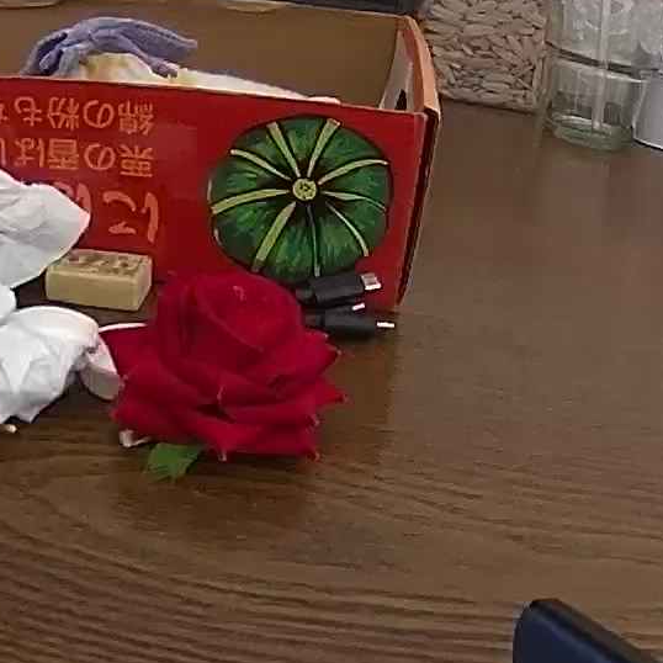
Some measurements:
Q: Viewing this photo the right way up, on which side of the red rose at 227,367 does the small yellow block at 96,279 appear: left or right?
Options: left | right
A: left
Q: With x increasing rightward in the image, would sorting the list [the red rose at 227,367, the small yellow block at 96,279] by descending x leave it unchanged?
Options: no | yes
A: yes
